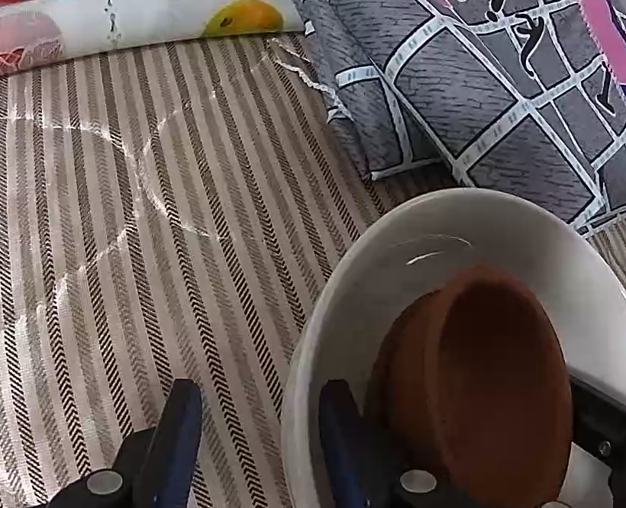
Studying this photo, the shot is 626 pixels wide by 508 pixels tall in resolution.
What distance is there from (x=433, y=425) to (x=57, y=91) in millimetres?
192

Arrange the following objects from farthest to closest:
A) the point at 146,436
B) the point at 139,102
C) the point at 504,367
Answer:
the point at 139,102
the point at 504,367
the point at 146,436

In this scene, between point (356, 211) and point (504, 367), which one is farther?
point (356, 211)

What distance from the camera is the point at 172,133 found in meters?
0.179

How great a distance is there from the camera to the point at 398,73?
165mm

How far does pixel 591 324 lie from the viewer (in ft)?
0.429

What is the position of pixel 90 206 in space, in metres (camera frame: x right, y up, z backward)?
(-0.080, 0.018, -0.156)

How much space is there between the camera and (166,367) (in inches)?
5.49

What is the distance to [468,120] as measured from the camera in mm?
155

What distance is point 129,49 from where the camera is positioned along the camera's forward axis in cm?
19.4

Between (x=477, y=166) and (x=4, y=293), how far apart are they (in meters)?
0.169

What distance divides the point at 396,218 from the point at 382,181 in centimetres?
8.7

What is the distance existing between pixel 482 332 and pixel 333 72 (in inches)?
4.70

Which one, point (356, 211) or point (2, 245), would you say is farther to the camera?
point (356, 211)

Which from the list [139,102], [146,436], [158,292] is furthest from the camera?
[139,102]

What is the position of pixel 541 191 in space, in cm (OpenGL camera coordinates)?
(8.0, 2.2, -14.9)

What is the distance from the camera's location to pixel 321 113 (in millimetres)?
206

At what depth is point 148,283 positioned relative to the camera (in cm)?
15.0

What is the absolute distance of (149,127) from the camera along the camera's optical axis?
178 millimetres

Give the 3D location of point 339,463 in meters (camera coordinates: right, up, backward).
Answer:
(0.006, -0.040, -0.083)

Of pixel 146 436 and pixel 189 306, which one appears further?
pixel 189 306

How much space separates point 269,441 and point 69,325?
0.075m

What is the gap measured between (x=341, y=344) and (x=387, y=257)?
2.5 cm
